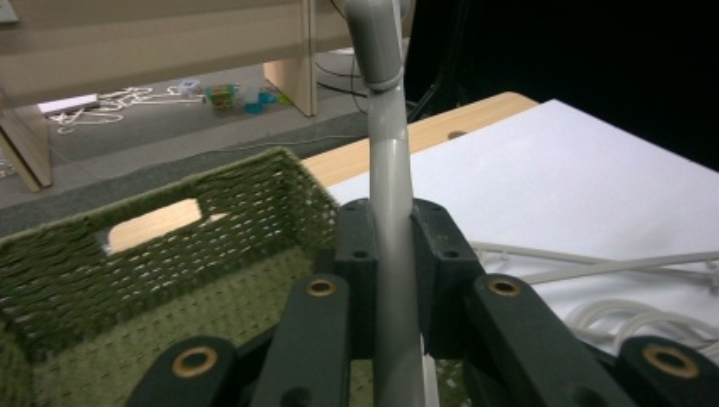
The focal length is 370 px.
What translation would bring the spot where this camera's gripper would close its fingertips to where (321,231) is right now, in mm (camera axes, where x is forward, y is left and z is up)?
(227, 45, -18)

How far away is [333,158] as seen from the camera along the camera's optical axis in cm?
57.9

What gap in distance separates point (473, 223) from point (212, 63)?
144.1 centimetres

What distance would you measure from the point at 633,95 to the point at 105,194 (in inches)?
72.75

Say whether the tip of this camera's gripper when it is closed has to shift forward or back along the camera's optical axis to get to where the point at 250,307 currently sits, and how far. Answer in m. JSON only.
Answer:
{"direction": "forward", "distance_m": 0.238}

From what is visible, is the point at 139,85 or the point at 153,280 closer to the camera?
the point at 153,280

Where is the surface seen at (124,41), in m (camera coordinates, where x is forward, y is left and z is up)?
(1.306, 0.842, 0.580)

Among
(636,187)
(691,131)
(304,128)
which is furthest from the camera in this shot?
(304,128)

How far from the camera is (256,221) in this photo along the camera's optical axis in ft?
1.25

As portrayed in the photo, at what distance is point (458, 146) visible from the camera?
0.59 m

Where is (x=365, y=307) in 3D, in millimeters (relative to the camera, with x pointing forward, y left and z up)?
(80, -1, -23)

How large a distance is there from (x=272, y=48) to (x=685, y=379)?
5.863 ft

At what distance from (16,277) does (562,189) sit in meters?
0.60

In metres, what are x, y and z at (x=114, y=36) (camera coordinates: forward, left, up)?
(1.281, 0.862, 0.587)

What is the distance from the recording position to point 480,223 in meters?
0.46

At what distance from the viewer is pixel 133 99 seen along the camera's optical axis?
199.3 centimetres

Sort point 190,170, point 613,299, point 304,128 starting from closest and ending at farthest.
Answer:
point 613,299, point 190,170, point 304,128

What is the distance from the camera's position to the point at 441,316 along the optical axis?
0.08 meters

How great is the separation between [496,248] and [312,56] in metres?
1.56

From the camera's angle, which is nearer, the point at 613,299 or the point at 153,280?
the point at 153,280

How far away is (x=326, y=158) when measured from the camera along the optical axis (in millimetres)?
580

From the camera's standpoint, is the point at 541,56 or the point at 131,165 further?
the point at 131,165

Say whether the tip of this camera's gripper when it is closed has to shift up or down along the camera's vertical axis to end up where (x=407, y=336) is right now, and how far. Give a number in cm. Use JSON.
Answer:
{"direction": "down", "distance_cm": 2.4}

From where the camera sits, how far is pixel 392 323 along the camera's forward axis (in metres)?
0.09

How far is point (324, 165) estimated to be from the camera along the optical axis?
1.854ft

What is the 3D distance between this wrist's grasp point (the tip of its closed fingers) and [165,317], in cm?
31.0

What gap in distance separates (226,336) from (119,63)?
140.9 centimetres
